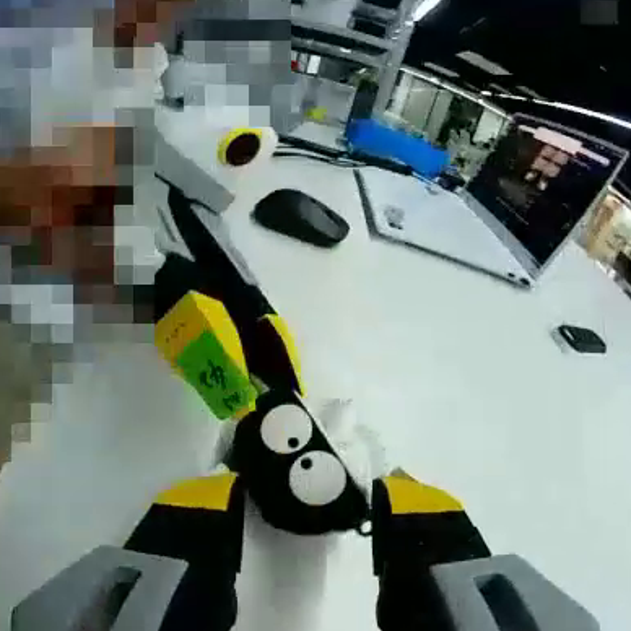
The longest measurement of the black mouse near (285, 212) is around 0.093 meters.
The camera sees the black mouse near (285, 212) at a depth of 0.326 meters.
